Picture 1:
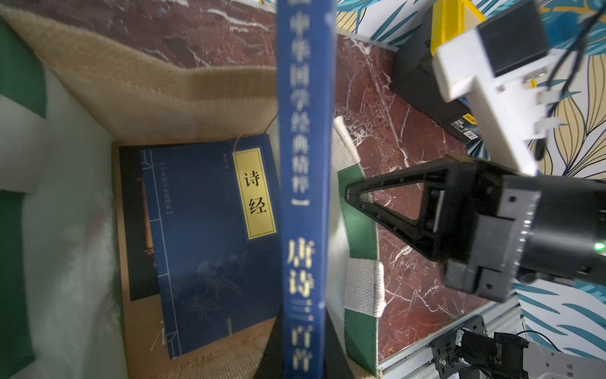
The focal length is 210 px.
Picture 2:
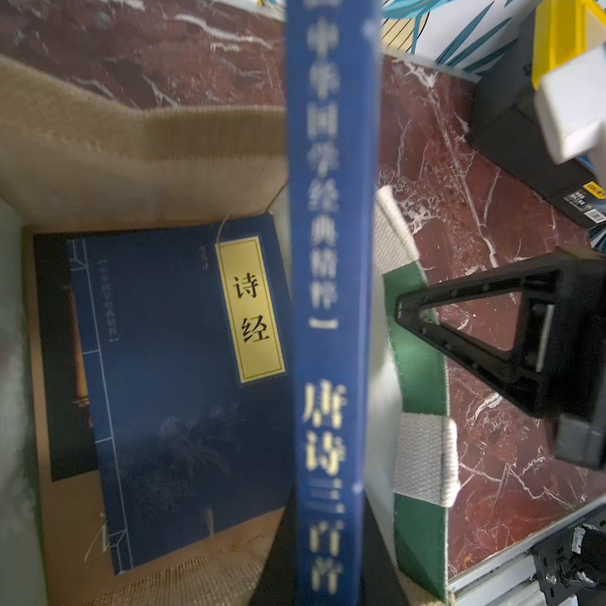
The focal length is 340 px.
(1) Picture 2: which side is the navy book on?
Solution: left
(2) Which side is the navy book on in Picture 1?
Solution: left
